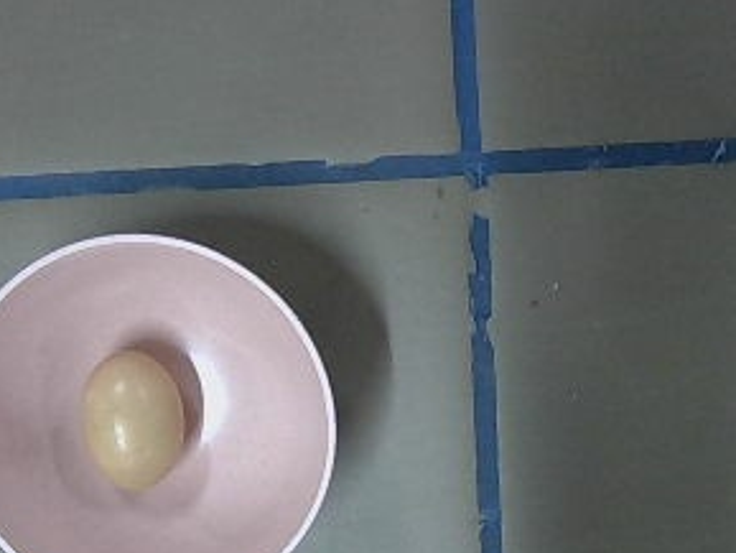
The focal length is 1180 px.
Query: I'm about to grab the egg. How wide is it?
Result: approx. 0.041 meters
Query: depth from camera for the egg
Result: approx. 0.481 meters
